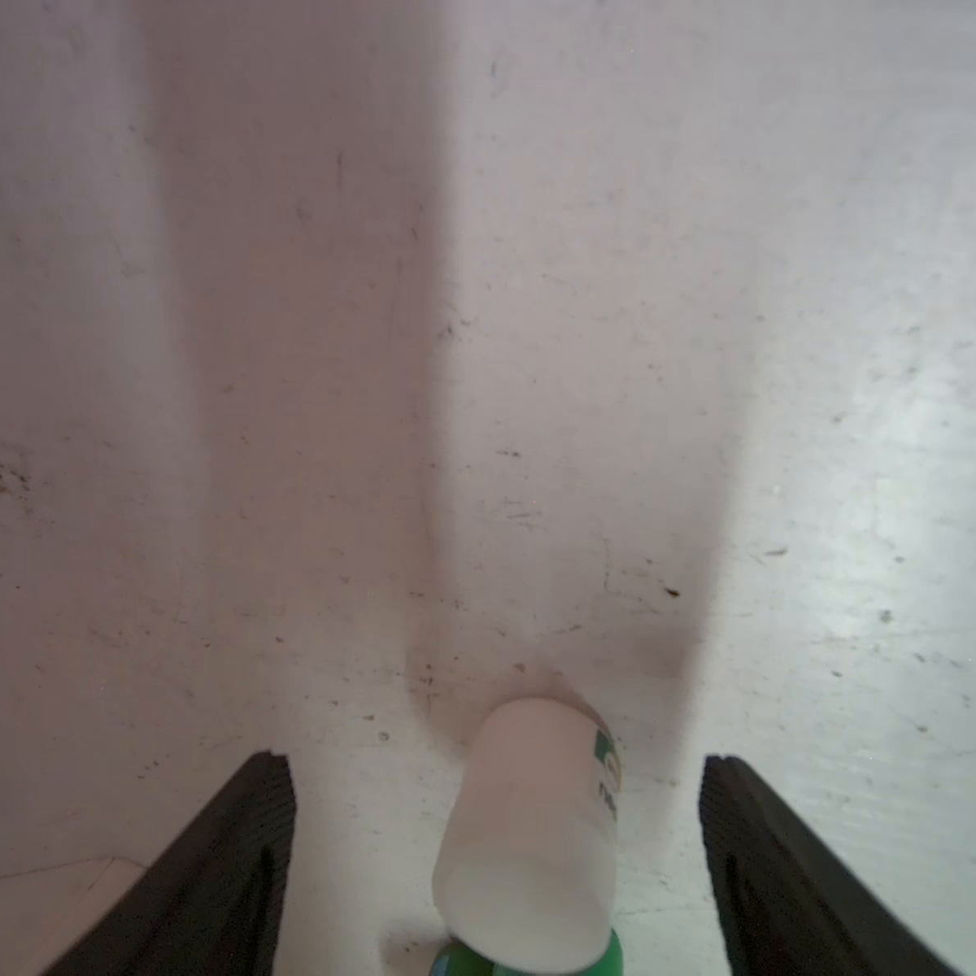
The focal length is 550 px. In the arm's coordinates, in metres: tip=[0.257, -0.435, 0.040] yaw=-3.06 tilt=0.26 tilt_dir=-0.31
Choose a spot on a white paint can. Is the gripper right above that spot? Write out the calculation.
White paint can: at (529, 846)
Going straight down, the gripper lands at: (516, 775)
Gap right in the image ≈ 0.005 m
Gap up in the image ≈ -0.004 m
Image right, in the arm's axes = (cos(yaw), sin(yaw)) = (cos(-3.06), sin(-3.06)) = (-0.997, -0.082)
Image up, in the arm's axes = (-sin(yaw), cos(yaw)) = (0.082, -0.997)
Move = gap right × image right + gap up × image up = 0.005 × (-0.997, -0.082) + (-0.004) × (0.082, -0.997) = (-0.005, 0.004) m
Goal = tip + move = (0.257, -0.435) + (-0.005, 0.004) = (0.252, -0.431) m
Length of the move = √((-0.005)² + 0.004²) = 0.006 m
Lined up (within 0.02 m)? 0.006 < 0.02, so yes
